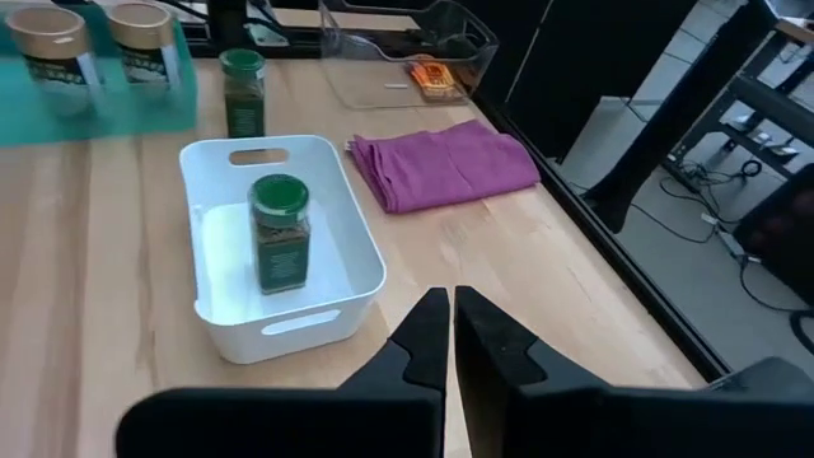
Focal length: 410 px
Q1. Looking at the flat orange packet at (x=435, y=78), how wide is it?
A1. Approx. 52 millimetres.

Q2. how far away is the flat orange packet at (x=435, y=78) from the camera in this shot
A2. Approx. 623 millimetres.

